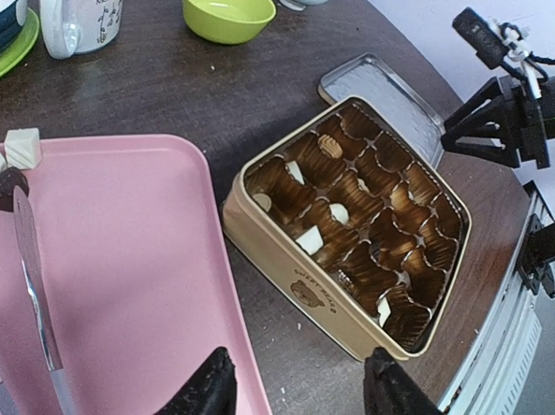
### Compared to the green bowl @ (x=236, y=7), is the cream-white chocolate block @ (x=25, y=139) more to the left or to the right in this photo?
left

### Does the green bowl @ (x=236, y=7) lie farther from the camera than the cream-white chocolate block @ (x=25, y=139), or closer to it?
farther

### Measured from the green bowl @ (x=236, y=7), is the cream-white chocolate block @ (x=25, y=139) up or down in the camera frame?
down

